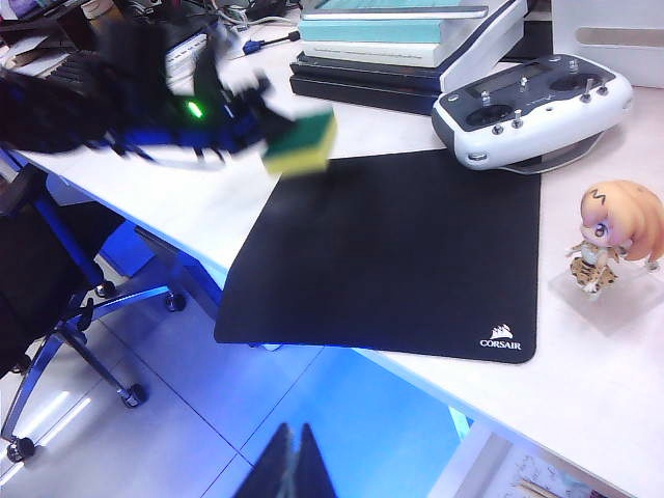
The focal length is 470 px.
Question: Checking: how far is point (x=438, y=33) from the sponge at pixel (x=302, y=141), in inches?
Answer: 8.6 inches.

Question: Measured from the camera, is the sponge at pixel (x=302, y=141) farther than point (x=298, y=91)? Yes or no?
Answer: No.

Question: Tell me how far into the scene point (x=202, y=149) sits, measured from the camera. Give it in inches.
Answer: 19.6 inches.

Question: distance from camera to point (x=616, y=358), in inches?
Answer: 13.1 inches.

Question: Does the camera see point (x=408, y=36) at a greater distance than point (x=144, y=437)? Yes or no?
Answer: No.

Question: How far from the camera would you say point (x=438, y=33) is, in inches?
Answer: 22.8 inches.

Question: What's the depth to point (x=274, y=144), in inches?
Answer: 21.7 inches.

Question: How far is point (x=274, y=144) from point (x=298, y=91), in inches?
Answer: 10.2 inches.

